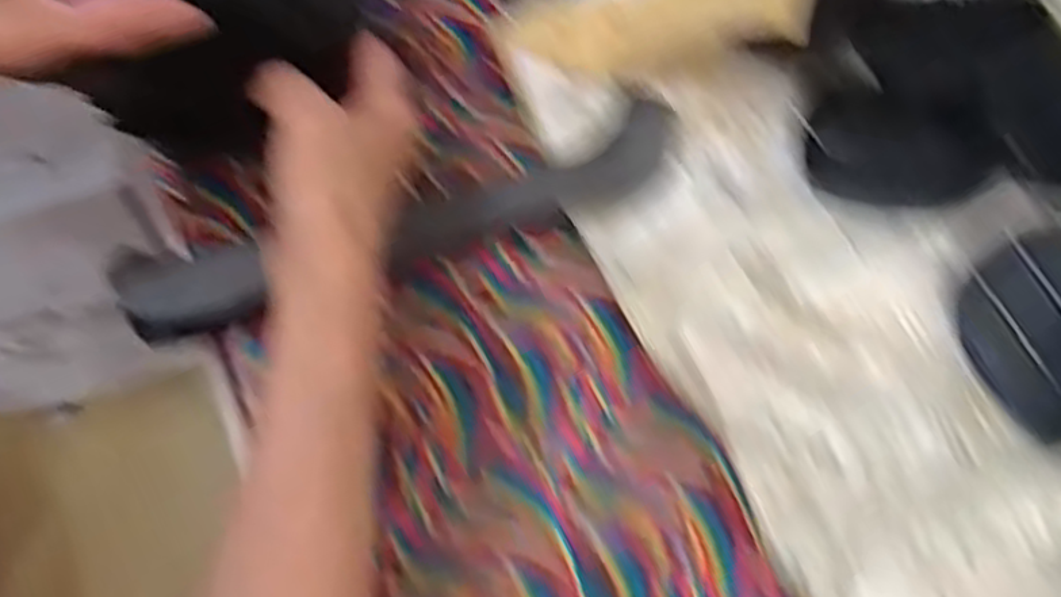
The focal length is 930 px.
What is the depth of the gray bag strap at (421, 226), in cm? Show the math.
Endpoints: (120, 306), (669, 142)
Real size ≈ 28.8 cm
Size in the image = √((669 − 120)² + (306 − 142)²) = 573 px
Depth = focal length × real size ÷ size in the image = 930 × 28.8 ÷ 573 = 46.7 cm
